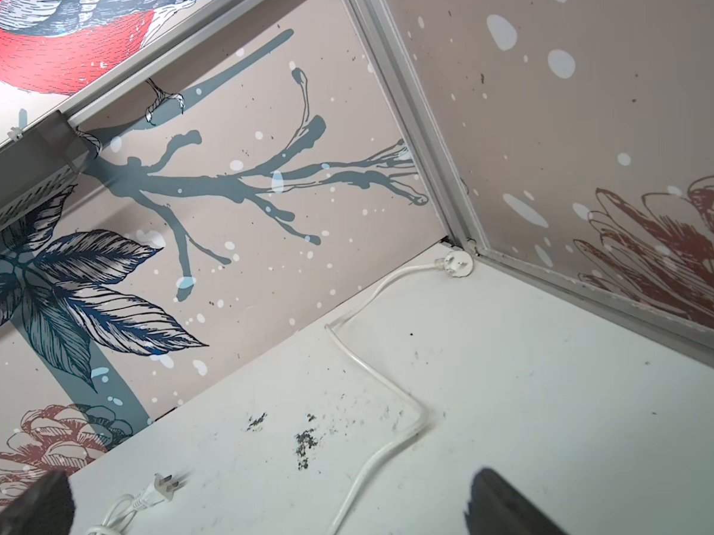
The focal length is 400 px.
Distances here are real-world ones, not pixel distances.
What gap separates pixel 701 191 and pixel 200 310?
1.817 feet

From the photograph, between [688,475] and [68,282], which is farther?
[68,282]

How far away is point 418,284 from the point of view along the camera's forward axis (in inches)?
22.38

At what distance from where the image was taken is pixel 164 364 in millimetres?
595

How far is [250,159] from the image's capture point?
0.565 meters

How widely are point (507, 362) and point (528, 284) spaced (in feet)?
0.358

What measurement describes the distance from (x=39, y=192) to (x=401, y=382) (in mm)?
426

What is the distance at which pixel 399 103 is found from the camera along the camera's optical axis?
0.586 metres

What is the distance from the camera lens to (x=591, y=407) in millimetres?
328

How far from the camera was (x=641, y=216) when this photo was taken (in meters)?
0.379

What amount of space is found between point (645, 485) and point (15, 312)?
0.712 metres

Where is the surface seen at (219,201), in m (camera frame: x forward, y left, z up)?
(0.567, 0.207, 0.092)

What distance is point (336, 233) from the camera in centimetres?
63.1

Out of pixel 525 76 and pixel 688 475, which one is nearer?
pixel 688 475

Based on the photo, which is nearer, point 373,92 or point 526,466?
point 526,466

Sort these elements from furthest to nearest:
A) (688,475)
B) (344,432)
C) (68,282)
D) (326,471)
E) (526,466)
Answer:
(68,282) > (344,432) > (326,471) > (526,466) > (688,475)

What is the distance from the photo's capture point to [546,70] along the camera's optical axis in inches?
14.20

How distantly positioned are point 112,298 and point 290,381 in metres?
0.302

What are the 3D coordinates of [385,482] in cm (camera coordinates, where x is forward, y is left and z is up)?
(33.9, -1.9, -16.2)

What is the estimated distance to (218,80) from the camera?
20.66 inches

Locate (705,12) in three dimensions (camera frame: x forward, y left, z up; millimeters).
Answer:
(252, -177, 126)

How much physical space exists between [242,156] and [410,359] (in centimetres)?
34.6

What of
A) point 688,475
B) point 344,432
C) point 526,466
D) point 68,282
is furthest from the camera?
point 68,282
